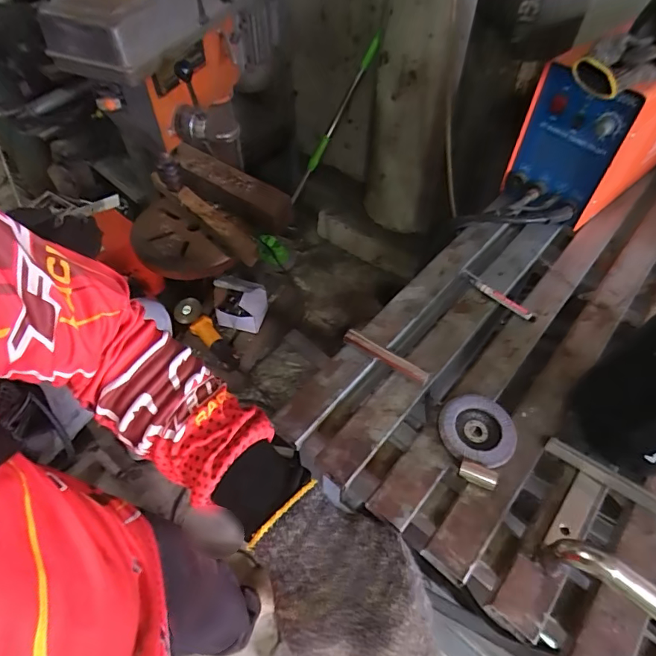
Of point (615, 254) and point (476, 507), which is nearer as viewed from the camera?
point (476, 507)

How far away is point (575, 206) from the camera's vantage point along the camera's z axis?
0.707 meters

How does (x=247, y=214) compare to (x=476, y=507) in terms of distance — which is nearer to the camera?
(x=476, y=507)

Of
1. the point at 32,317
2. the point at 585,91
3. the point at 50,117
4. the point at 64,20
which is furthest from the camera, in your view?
the point at 50,117

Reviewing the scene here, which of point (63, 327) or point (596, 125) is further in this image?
point (596, 125)

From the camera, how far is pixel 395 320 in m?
0.644

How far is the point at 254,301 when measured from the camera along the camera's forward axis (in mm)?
1389

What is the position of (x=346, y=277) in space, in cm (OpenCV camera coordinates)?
(7.1, -19.6, 174.3)

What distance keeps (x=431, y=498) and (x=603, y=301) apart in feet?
1.298

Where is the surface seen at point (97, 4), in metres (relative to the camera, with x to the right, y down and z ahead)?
(-0.350, -0.492, 0.681)

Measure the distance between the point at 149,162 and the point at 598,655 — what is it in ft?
4.636

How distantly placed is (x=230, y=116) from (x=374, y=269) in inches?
32.49

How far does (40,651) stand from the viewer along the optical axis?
0.252 meters

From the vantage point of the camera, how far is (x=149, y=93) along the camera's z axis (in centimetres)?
82.1

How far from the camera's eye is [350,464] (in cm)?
52.3

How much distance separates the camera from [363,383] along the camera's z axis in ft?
1.944

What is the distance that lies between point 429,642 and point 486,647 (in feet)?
2.601

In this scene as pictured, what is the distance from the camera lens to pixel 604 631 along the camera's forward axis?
42.1 cm

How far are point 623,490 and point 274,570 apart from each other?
40.6 cm

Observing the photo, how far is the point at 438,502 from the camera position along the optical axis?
1.682 feet

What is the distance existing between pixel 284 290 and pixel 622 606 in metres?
1.299

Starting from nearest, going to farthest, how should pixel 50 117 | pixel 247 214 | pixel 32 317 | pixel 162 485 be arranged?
pixel 32 317
pixel 247 214
pixel 162 485
pixel 50 117

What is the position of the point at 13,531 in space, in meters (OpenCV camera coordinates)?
(-0.177, 0.114, 0.252)
